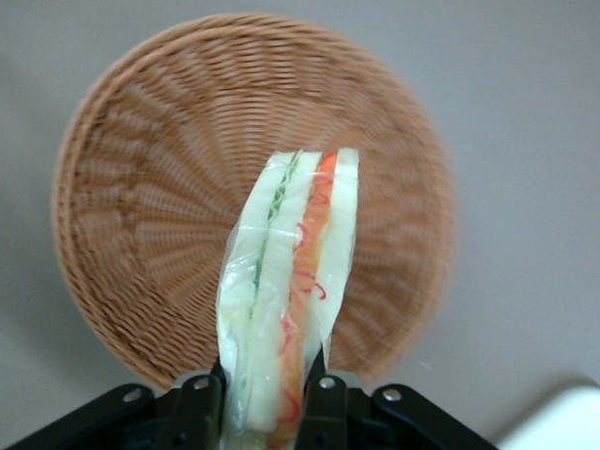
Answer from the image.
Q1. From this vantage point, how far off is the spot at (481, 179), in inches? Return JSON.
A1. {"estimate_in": 12}

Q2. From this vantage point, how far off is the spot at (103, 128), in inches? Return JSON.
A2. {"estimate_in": 11}

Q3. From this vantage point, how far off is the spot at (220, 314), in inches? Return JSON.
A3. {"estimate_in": 5}

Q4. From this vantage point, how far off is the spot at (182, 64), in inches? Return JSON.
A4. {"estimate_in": 11}

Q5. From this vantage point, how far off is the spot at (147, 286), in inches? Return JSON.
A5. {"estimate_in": 13}

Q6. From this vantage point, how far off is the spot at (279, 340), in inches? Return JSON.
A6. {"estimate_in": 5}

